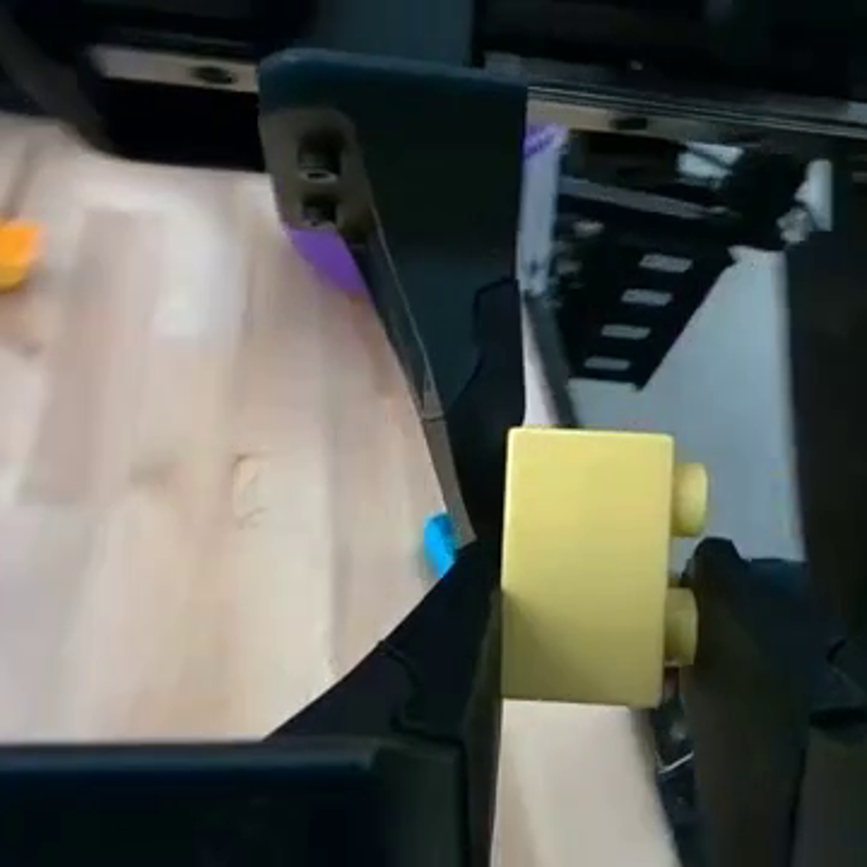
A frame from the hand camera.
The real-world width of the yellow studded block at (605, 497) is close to 1.9 cm.
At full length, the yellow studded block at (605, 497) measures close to 3.1 cm.
